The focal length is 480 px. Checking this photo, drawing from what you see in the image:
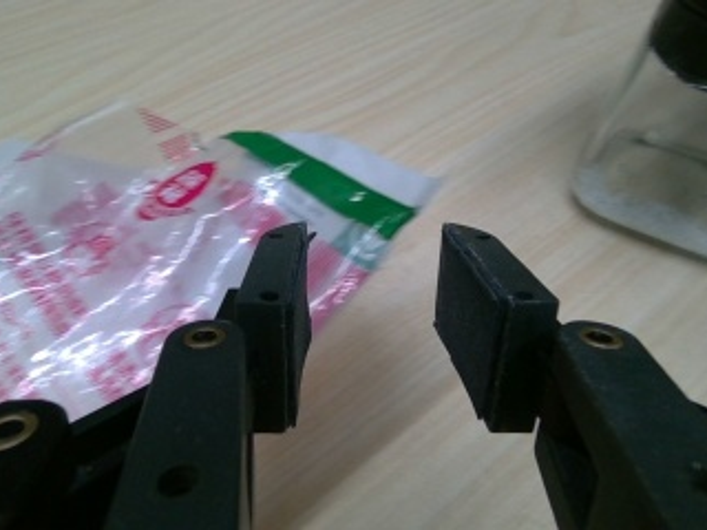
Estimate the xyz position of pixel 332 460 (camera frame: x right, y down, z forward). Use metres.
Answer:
(-0.006, 0.057, 0.141)

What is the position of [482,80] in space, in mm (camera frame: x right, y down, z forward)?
(67, -96, 252)

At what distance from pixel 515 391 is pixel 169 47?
26.2 cm

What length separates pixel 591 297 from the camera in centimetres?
17.7

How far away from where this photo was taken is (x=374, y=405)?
15.0 centimetres

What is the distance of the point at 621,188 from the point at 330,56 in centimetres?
16.0

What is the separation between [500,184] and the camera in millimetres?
208

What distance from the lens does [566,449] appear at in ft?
0.240

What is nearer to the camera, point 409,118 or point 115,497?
point 115,497

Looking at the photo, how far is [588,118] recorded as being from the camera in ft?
0.777

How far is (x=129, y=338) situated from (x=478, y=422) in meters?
0.105

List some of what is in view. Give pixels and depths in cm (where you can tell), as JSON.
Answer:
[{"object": "green strip", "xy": [321, 188], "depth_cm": 14.7}, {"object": "jar", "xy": [699, 166]}]

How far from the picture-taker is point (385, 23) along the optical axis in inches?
11.09

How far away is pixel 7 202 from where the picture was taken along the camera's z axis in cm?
13.8

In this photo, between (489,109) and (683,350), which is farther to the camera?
(489,109)

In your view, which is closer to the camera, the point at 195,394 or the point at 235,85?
the point at 195,394

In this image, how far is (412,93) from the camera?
0.798 feet

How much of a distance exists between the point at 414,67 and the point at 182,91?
12.1 centimetres
